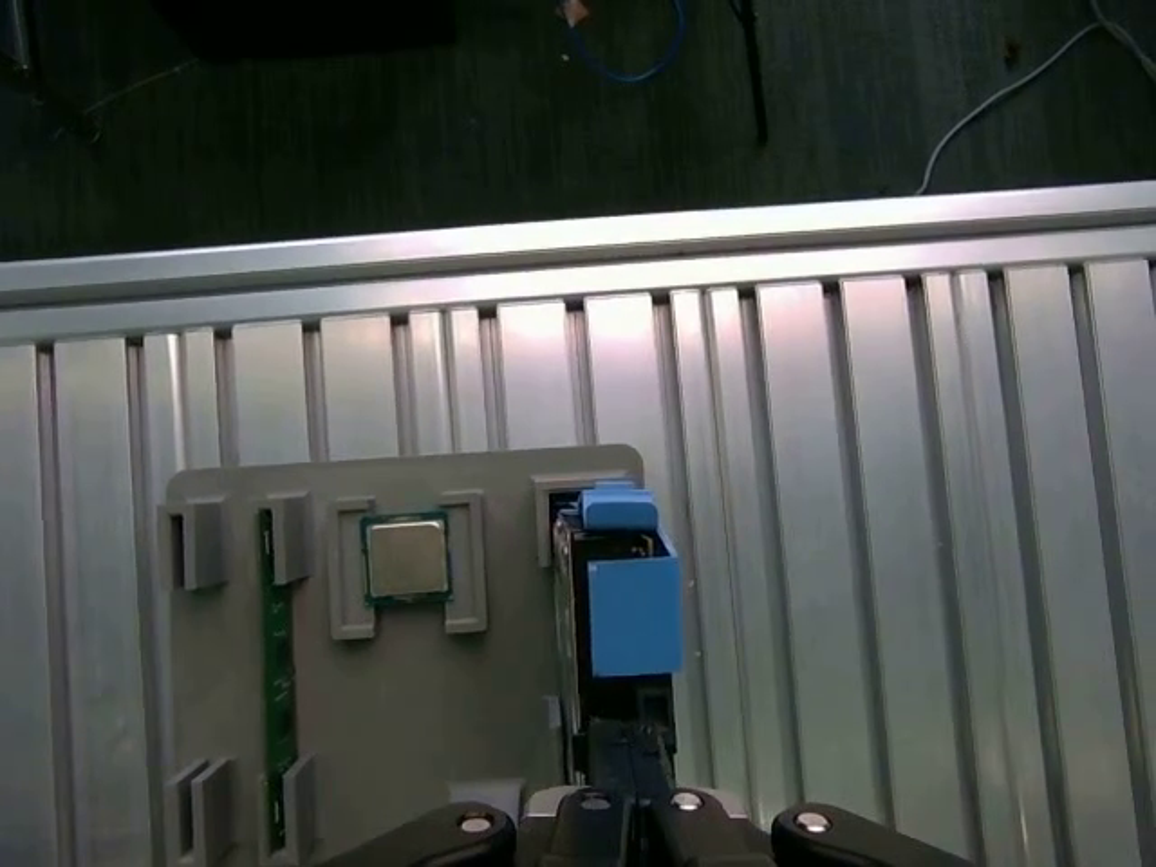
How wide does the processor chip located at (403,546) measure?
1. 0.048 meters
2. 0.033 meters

2.

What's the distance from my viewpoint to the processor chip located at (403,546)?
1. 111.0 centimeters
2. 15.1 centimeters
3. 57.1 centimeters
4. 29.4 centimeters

4.

